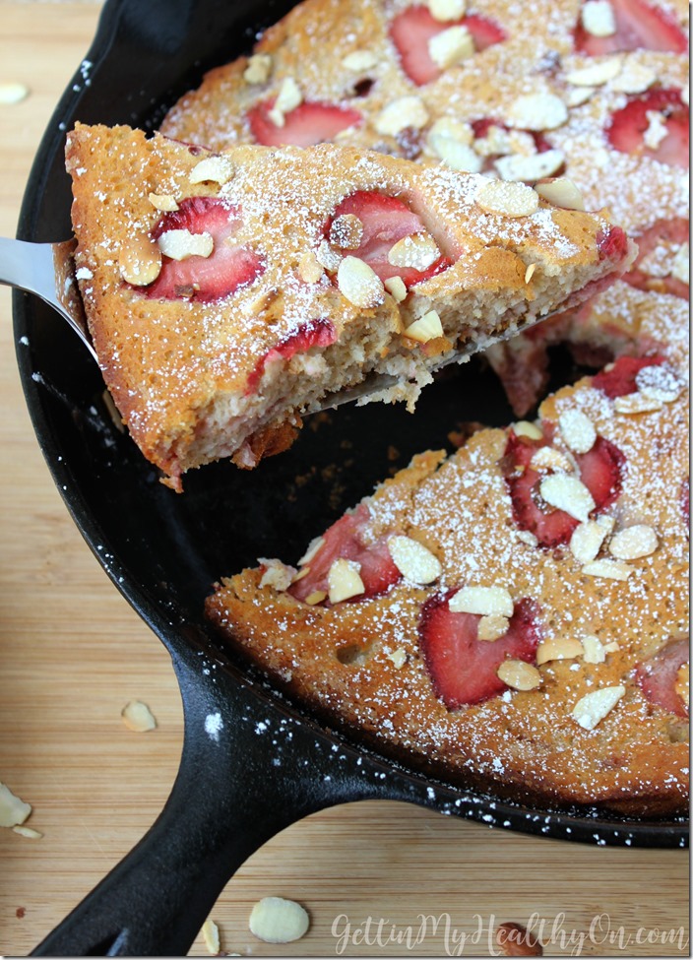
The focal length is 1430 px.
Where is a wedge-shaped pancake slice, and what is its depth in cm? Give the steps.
Pixel: (299, 280)
Edges: (83, 295), (634, 248)
Size in the image = √((634 − 83)² + (295 − 248)²) = 553 px
Physical size ≈ 11.3 cm
Depth = focal length × physical size / size in the image = 1430 × 11.3 / 553 = 29.2 cm
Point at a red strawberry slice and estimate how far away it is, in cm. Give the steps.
Pixel: (385, 233)
Edges: (348, 196), (427, 279)
Size in the image = √((427 − 348)² + (279 − 196)²) = 115 px
Physical size ≈ 2.3 cm
Depth = focal length × physical size / size in the image = 1430 × 2.3 / 115 = 28.6 cm
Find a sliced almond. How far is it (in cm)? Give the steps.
Pixel: (530, 165)
Edges: (498, 170), (564, 160)
Size in the image = √((564 − 498)² + (170 − 160)²) = 67 px
Physical size ≈ 1.6 cm
Depth = focal length × physical size / size in the image = 1430 × 1.6 / 67 = 34.1 cm
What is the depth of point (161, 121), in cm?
34.5
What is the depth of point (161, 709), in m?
0.326
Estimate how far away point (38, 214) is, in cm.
30.5
